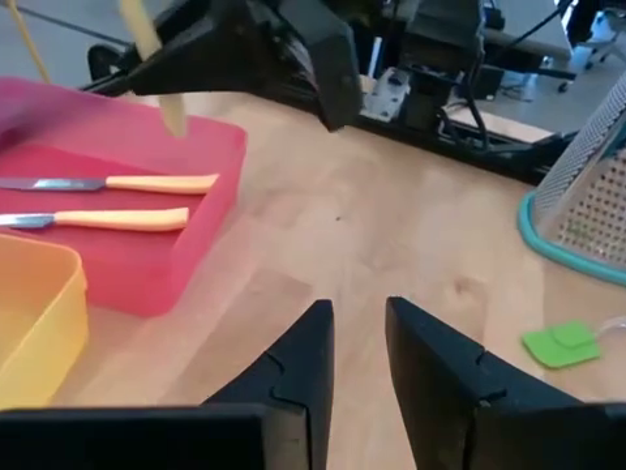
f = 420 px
1. Straight-line from the fingertips, is the green utensil at [561, 345] further than 10 centimetres away?
yes
2. Versus the green utensil at [561, 345], is the pale handle at [170, 219] further right or further left in the image?
left
3. To place the pale handle at [170, 219] at the green utensil at [561, 345], would a person move it down or up in the picture?
down
